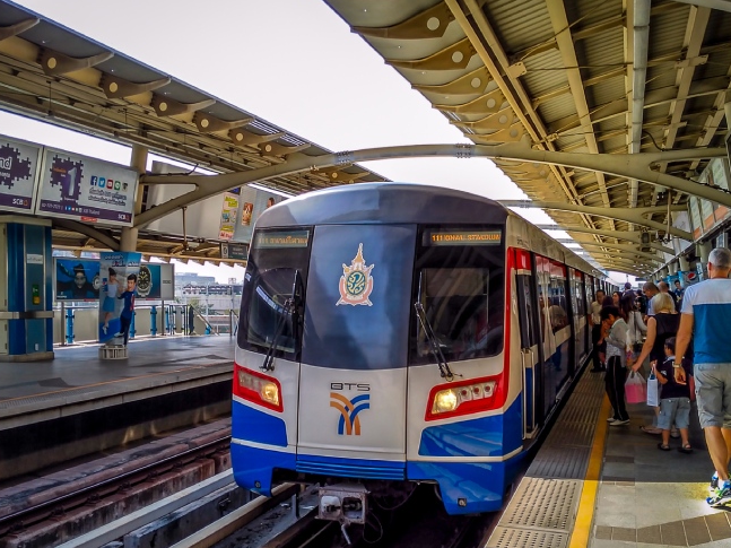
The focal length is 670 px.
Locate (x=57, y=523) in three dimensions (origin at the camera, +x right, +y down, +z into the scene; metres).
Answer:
(-3.32, 2.69, 7.20)

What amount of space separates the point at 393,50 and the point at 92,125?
7023 mm

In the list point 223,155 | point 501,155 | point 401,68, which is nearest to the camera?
point 401,68

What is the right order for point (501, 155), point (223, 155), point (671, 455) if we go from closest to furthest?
point (671, 455) < point (501, 155) < point (223, 155)

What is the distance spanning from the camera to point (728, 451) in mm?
5081

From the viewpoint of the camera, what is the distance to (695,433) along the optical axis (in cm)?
776

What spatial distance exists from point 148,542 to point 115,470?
2.52 metres

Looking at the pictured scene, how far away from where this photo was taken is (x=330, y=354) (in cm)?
519

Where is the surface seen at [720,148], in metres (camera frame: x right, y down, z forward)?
(6.35, -2.24, 11.98)

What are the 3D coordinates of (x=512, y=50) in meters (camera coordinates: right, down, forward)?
(1.96, -2.98, 9.00)

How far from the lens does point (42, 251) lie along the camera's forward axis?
13880 millimetres

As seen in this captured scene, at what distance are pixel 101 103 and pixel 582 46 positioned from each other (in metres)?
8.00

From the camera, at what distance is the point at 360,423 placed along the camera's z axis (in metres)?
5.02

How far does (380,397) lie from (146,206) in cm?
1205

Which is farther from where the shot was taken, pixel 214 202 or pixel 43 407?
pixel 214 202

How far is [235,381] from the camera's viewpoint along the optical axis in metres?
5.75

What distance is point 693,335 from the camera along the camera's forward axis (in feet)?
18.3

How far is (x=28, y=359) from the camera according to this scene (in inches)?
544

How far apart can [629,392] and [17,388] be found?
879cm

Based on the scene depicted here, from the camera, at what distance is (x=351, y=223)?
5.47m

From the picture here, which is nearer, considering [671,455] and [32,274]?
[671,455]

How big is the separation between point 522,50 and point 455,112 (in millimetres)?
2616
